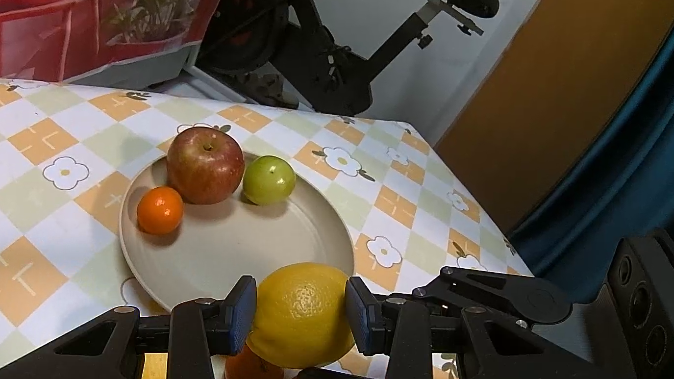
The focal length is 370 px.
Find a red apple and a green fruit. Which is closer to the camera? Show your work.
Red apple: at (204, 158), depth: about 28.1 cm
Green fruit: at (269, 178), depth: about 32.4 cm
Comparison: 28.1 < 32.4
Closer: red apple
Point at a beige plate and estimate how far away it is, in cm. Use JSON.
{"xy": [220, 242], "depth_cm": 29.8}
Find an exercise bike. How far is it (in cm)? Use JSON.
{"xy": [250, 32], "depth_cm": 125.2}
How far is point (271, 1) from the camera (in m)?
1.137
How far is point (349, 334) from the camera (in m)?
0.158
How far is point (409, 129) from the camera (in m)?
0.666
